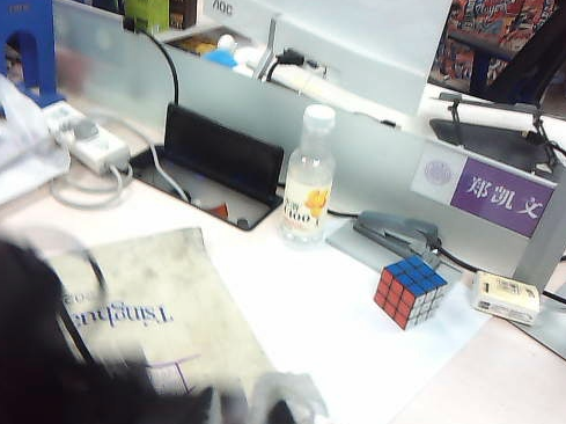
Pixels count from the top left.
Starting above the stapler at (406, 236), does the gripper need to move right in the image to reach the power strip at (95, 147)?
No
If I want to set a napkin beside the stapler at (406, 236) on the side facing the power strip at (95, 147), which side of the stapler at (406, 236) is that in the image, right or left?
Left
